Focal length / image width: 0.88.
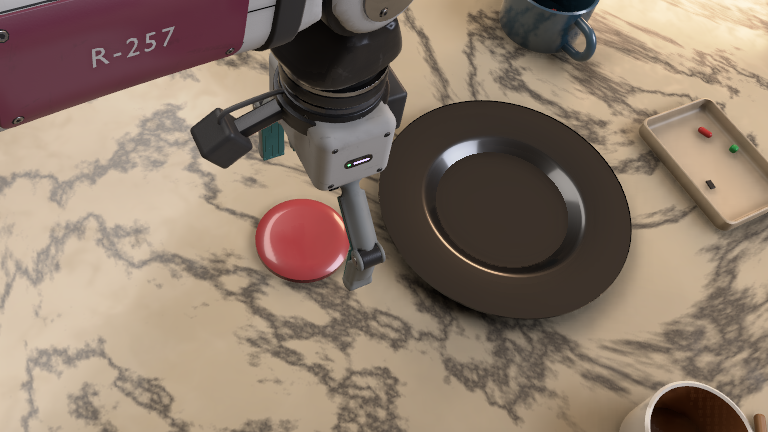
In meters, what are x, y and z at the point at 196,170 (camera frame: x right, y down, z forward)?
(-0.172, -0.042, 0.621)

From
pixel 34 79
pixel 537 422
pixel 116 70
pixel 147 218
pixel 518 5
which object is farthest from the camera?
pixel 518 5

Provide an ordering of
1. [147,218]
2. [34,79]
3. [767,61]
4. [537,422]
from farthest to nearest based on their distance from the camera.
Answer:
[767,61]
[147,218]
[537,422]
[34,79]

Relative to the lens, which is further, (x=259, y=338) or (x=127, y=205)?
(x=127, y=205)

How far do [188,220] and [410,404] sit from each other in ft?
0.810

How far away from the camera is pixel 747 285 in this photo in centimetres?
63.8

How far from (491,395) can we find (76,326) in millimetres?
332

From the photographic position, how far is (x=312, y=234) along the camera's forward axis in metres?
0.590

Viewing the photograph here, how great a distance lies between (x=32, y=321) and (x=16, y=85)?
368mm

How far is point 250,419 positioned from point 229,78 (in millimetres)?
344

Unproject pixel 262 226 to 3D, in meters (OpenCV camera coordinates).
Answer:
(-0.105, 0.009, 0.589)

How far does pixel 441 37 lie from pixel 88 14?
57.9 centimetres

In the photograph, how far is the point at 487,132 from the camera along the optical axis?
0.674 metres

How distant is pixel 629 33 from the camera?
2.649 feet

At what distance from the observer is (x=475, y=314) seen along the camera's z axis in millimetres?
583

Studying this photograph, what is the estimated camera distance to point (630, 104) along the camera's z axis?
2.442ft

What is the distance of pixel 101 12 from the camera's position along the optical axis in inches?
8.73

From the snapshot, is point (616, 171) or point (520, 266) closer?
point (520, 266)

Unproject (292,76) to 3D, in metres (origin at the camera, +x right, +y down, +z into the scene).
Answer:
(-0.050, -0.076, 0.371)

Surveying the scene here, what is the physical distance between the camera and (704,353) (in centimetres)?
59.4

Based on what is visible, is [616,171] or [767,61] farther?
[767,61]

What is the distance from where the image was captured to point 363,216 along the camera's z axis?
17.44 inches

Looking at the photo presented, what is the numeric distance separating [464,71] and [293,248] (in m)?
0.292
